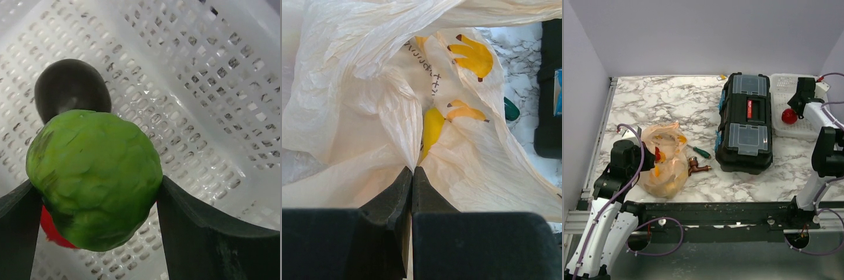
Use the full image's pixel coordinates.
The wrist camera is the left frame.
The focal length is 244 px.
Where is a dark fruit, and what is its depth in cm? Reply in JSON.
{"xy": [71, 86], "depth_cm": 17.9}
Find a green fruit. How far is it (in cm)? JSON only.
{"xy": [94, 167], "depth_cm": 10.6}
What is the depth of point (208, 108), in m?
0.211
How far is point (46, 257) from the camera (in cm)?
22.7
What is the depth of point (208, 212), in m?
0.088
